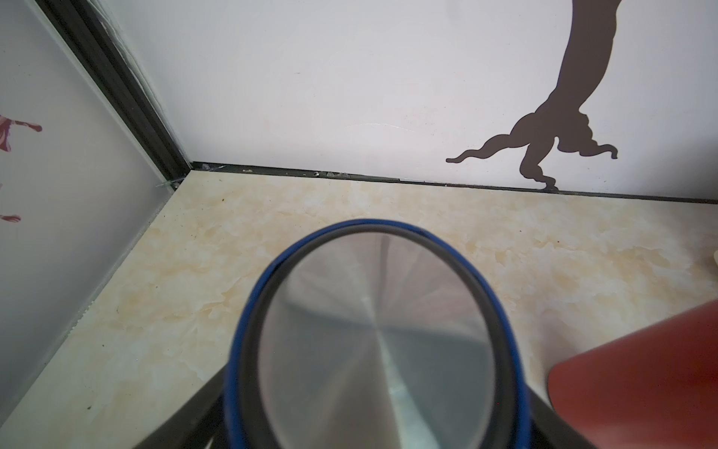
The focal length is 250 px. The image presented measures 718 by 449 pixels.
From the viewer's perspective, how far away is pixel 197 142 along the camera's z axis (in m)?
0.413

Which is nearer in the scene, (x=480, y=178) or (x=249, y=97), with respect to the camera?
(x=249, y=97)

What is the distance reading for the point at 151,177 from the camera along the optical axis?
1.325 ft

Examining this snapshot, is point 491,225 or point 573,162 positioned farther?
point 573,162

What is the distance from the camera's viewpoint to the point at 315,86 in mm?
337

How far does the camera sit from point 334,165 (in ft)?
1.380

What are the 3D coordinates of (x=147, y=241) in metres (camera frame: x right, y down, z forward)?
(-0.276, 0.031, 0.323)

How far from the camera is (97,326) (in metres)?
0.259

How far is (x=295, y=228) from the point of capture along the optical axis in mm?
340

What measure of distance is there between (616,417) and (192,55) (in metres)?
0.527

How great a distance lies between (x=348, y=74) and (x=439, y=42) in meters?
0.113

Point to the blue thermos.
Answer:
(373, 341)

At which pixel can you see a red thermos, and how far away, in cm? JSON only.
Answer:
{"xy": [641, 381], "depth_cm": 15.4}

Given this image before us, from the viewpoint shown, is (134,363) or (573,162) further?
(573,162)

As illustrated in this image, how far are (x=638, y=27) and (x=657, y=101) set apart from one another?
4.29 inches

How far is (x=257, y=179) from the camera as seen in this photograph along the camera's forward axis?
393 mm

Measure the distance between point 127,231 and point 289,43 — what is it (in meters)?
0.344

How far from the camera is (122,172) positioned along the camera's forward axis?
358 millimetres

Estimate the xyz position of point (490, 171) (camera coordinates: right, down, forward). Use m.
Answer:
(0.207, -0.066, 0.405)
